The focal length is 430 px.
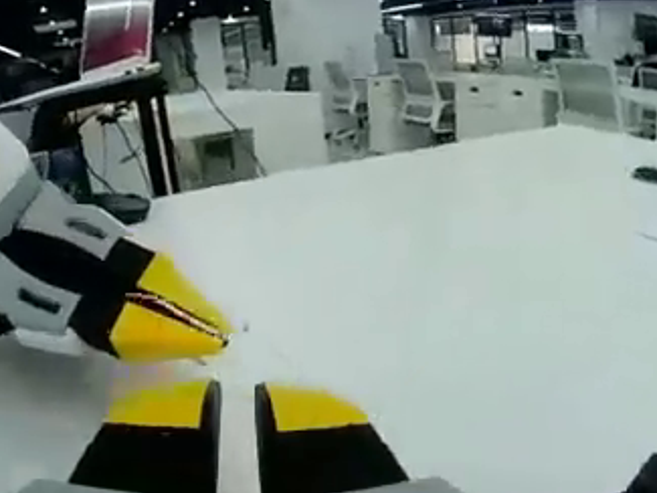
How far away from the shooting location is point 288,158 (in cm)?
210.8

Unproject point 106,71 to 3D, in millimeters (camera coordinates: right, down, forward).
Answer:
(-428, -343, 705)

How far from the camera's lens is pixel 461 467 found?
0.518ft

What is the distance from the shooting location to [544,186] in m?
0.495

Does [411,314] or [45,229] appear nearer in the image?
[45,229]

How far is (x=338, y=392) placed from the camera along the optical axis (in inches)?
8.19

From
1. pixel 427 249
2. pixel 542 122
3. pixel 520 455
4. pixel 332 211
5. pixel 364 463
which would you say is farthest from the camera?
pixel 542 122

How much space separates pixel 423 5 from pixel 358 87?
7.790ft

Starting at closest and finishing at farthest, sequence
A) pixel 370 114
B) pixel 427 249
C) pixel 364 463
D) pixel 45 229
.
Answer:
pixel 364 463 < pixel 45 229 < pixel 427 249 < pixel 370 114

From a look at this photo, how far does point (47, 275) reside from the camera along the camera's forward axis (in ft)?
0.569

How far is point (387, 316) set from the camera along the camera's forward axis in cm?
27.0

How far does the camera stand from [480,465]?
15.7 cm

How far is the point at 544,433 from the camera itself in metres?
0.167

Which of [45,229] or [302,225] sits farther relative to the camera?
[302,225]

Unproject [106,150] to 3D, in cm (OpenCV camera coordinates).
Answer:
(-96.1, -41.3, 164.6)

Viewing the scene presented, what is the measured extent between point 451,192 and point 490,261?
0.181m

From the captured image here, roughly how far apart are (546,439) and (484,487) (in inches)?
1.60

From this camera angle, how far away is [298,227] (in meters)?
0.421

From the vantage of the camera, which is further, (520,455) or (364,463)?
(520,455)

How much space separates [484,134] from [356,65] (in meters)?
2.309

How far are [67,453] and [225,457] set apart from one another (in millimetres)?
75

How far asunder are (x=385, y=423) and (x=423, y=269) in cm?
15.8

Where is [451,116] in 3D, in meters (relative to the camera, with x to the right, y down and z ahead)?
(0.982, -0.963, 3.099)
